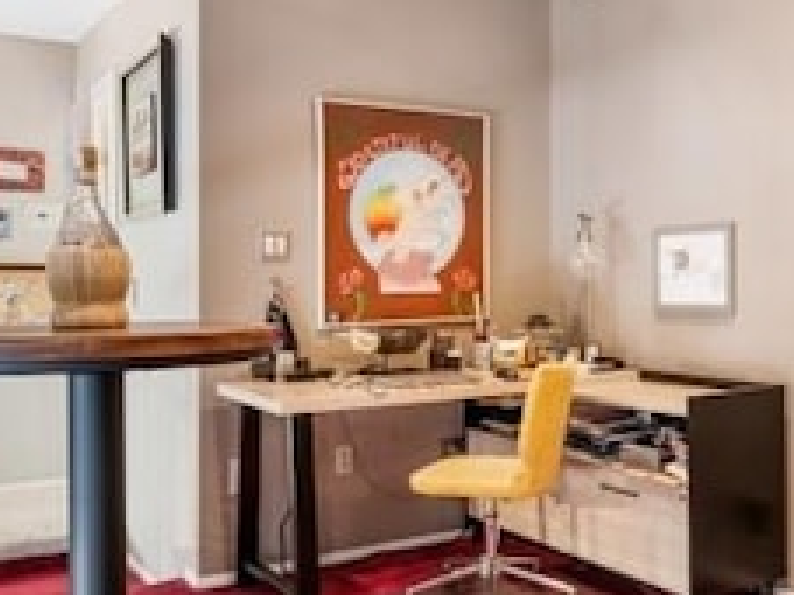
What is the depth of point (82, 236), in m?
1.401
